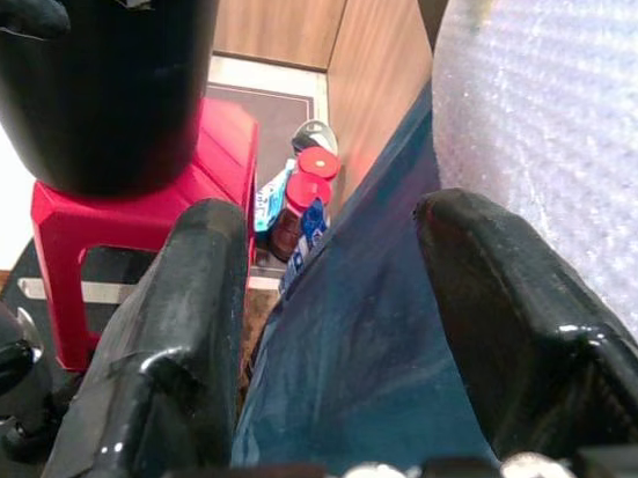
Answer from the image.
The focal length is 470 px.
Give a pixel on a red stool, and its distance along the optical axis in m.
[132, 210], 0.53 metres
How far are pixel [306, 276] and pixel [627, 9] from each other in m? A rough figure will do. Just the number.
0.46
